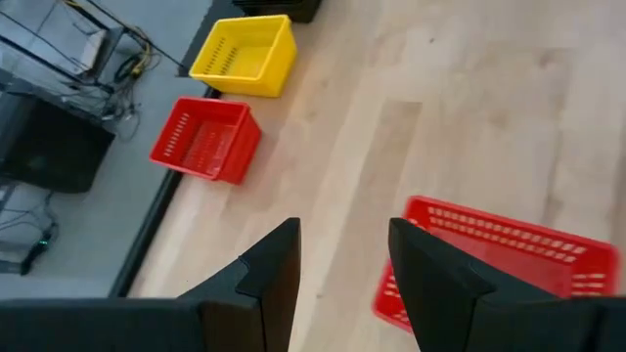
Query: Point (542, 19) and point (179, 228): which of them is farther from the lens? Format: JSON
Result: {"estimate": "point (179, 228)"}
Query: What distance separates point (152, 187) from the camera? [mm] No need to be exact. Format: JSON
Result: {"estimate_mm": 1964}
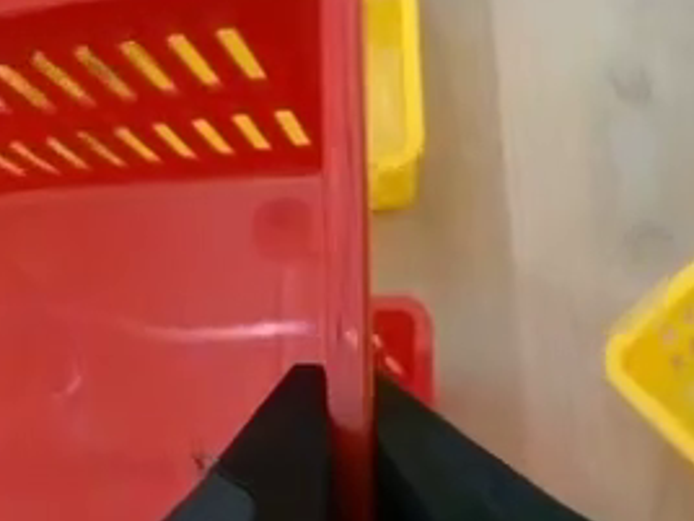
Query: Point (516, 180) and point (161, 110): which of them is farther from the lens? Format: JSON
Result: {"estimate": "point (516, 180)"}
Query: What distance separates point (257, 97) from the camera? [mm] No need to be exact. Format: JSON
Result: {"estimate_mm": 129}
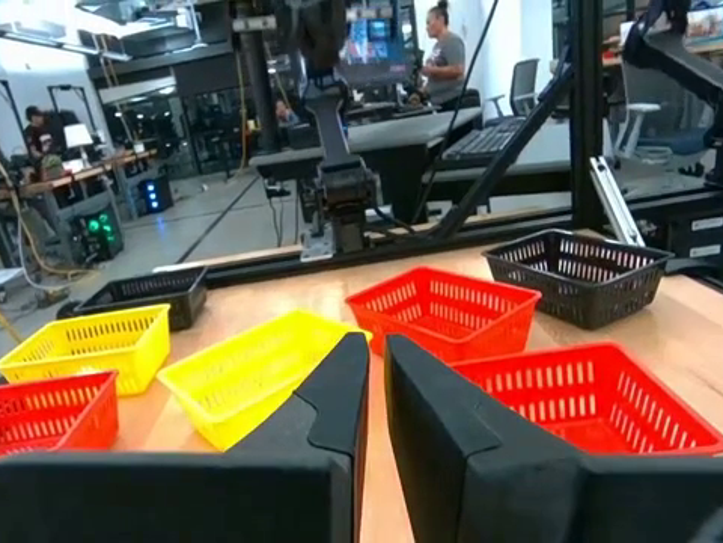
Query: Point (636, 242) and point (109, 80): which of them is farther from the lens? Format: JSON
Result: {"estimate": "point (109, 80)"}
Query: What distance separates point (5, 266) from the camera? [mm] No need to be exact. Format: JSON
Result: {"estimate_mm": 3809}
